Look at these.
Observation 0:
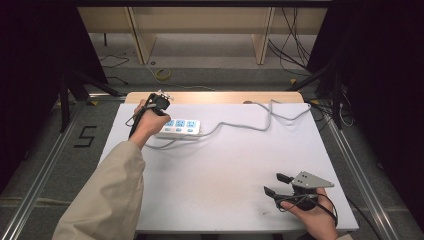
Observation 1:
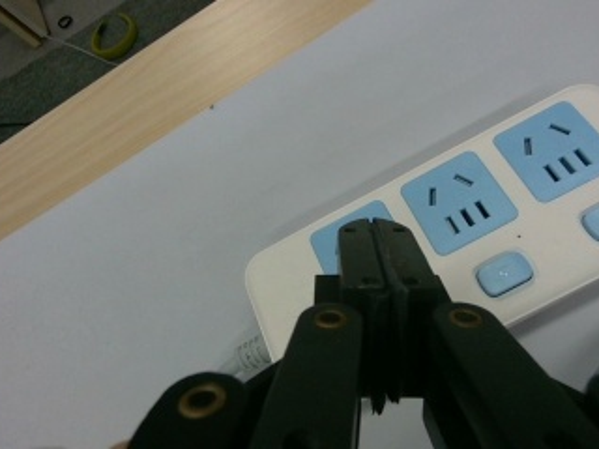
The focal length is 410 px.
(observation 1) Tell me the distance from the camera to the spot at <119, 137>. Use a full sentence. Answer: Along the camera's viewing axis, the spot at <119, 137> is 0.286 metres out.
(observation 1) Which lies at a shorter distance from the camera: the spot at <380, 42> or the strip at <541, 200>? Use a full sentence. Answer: In the comparison between the spot at <380, 42> and the strip at <541, 200>, the closer to the camera is the strip at <541, 200>.
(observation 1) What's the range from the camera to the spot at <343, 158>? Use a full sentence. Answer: The estimated depth of the spot at <343, 158> from the camera is 0.207 metres.
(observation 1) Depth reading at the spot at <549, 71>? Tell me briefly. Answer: The spot at <549, 71> sits 0.186 metres from the camera.
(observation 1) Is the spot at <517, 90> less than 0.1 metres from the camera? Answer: No
